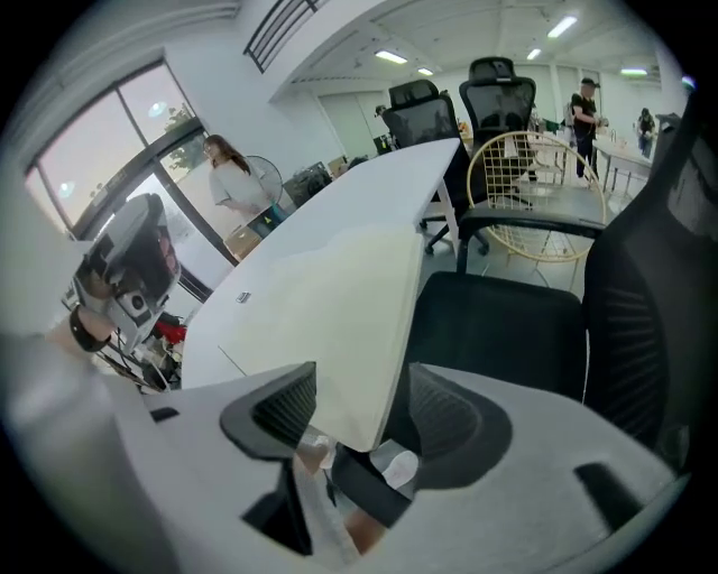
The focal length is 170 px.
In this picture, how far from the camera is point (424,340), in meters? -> 0.376
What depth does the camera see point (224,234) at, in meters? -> 2.414
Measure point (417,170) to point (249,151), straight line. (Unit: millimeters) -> 3223
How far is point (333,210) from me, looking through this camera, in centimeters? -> 43.1
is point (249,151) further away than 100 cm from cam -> Yes
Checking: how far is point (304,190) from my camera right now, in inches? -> 93.2
